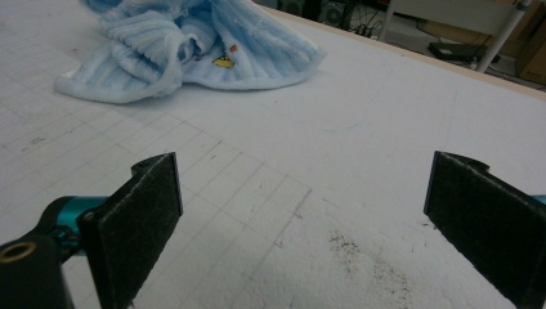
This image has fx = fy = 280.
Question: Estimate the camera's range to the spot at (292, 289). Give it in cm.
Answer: 14.3

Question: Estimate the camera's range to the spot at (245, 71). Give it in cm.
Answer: 27.2

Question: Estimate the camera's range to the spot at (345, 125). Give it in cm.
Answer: 24.3

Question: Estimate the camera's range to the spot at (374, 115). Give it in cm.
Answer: 25.6

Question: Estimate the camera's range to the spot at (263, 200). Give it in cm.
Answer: 18.1

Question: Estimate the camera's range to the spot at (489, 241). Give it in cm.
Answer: 7.0

